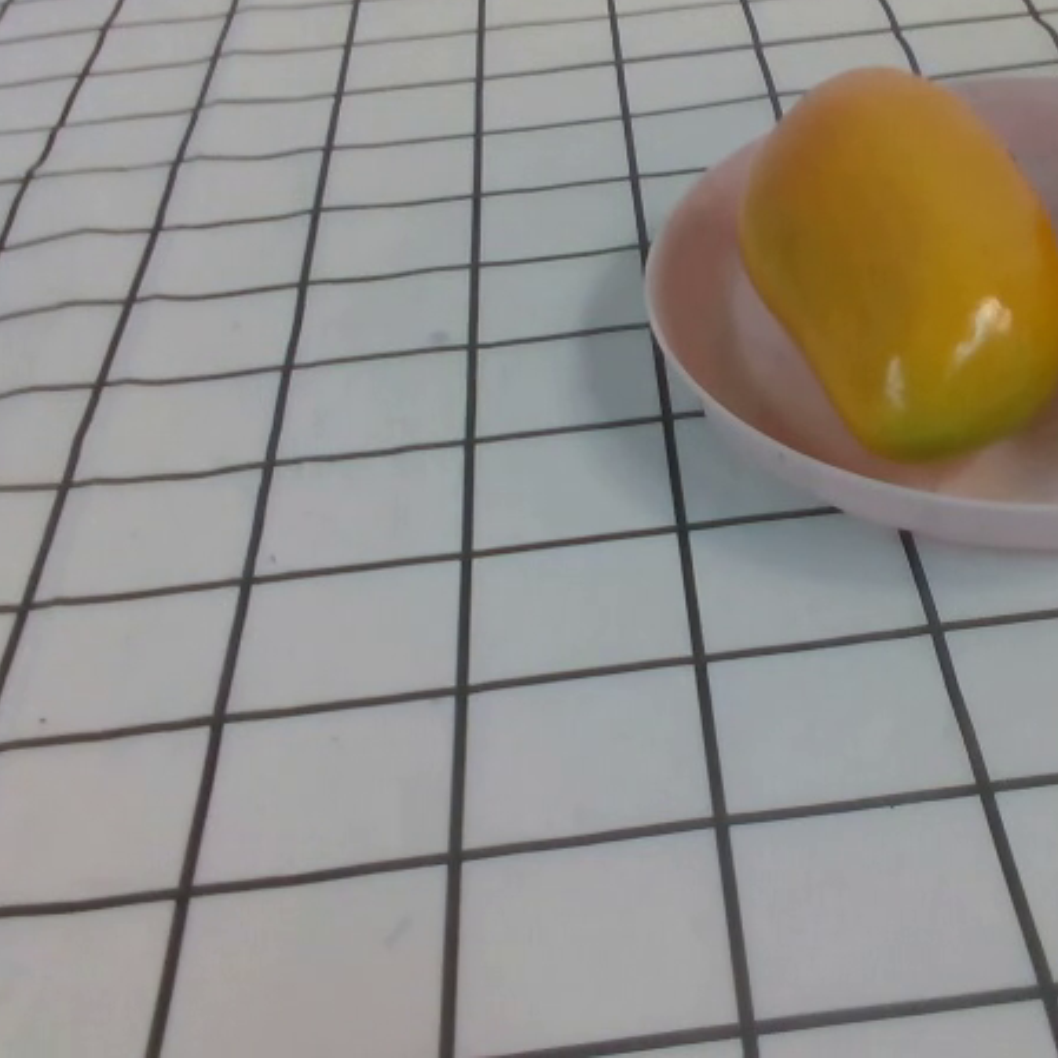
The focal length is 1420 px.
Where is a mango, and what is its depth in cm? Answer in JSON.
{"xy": [896, 243], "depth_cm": 30.0}
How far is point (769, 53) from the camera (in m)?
0.49
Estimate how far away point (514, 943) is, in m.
0.24
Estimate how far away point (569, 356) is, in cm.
36.5
